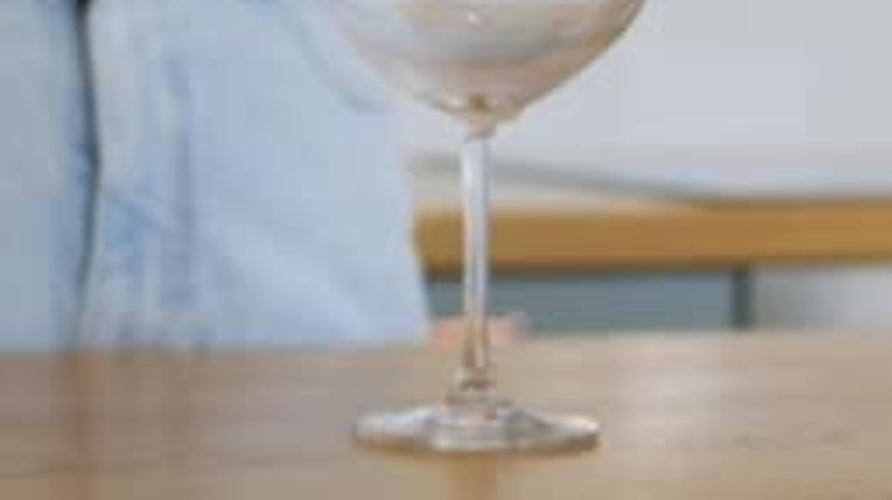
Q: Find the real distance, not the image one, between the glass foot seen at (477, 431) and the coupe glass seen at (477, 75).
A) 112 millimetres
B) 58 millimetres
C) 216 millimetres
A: A
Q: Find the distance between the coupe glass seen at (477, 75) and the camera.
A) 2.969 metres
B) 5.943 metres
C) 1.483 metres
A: C
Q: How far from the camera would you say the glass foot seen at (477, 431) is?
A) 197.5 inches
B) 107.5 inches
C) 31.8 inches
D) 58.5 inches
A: D
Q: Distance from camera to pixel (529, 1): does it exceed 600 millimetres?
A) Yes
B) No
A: A
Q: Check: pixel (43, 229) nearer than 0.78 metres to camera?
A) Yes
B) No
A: B
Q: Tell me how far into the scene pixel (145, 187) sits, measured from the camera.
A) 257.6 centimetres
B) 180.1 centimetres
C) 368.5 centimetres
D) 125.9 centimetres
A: B
